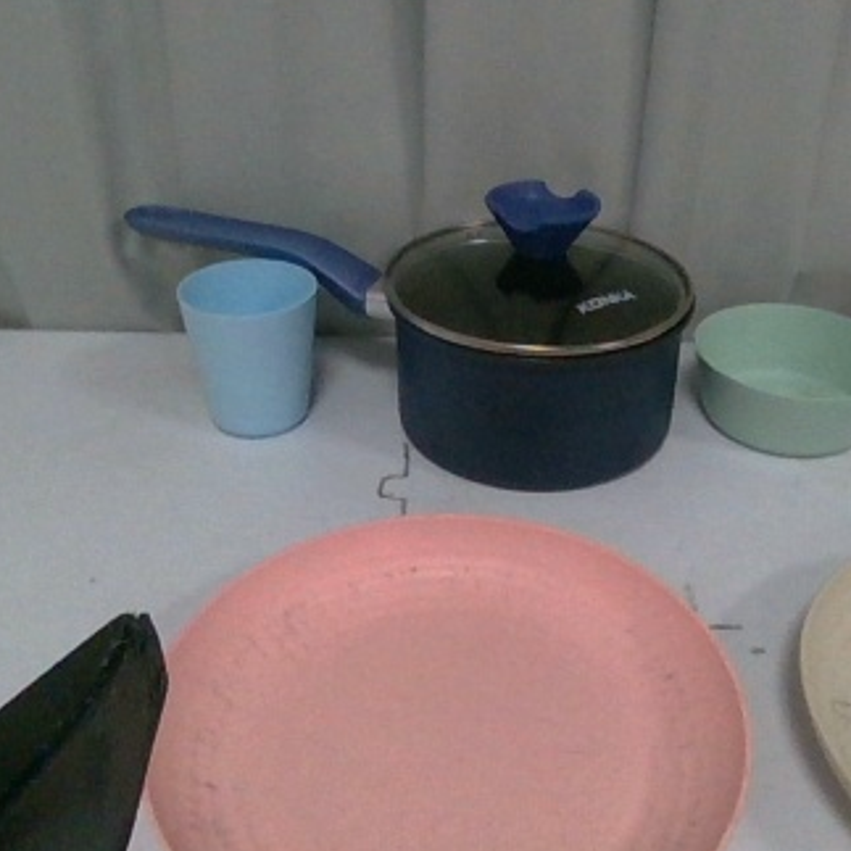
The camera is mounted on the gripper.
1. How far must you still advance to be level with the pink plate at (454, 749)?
The pink plate at (454, 749): 218 mm.
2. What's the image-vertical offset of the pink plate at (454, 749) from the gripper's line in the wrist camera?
Just 261 mm down.
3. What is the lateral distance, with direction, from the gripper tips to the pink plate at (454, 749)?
From here, 16 mm to the left.
